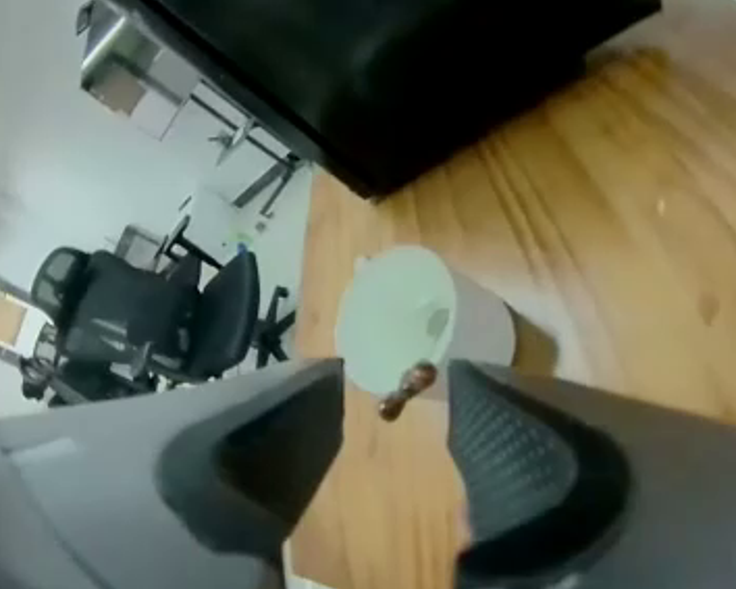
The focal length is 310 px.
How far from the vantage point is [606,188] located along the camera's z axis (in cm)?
18.3

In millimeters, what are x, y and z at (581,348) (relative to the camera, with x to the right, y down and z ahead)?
(131, 40, 176)

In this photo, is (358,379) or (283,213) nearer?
(358,379)

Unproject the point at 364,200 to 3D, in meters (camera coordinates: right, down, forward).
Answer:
(-0.005, -0.115, 0.373)

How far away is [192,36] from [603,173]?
0.34 metres

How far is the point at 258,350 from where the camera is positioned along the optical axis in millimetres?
1513

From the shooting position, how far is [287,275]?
5.998ft

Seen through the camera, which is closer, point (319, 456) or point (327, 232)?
point (319, 456)

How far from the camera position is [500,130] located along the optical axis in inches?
10.30

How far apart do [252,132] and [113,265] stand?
4.462 feet

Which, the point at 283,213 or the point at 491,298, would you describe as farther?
the point at 283,213

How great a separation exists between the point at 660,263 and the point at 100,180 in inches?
152.40

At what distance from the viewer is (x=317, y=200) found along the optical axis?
17.63 inches

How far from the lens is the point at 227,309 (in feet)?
4.04

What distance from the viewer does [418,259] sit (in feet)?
0.57

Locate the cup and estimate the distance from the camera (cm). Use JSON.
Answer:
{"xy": [408, 311], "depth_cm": 18.4}

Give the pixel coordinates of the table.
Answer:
[718, 213]

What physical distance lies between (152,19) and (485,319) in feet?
1.04

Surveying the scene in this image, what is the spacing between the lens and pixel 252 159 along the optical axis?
7.723 feet
